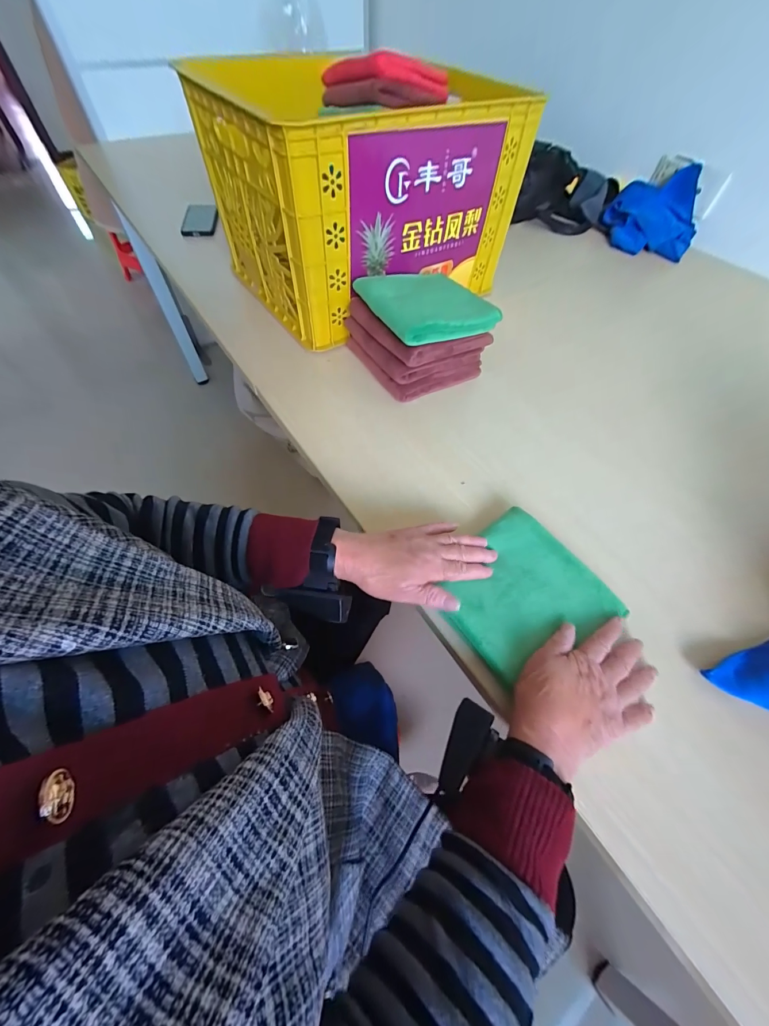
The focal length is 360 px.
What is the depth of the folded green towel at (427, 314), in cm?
55.3
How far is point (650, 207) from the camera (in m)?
0.930
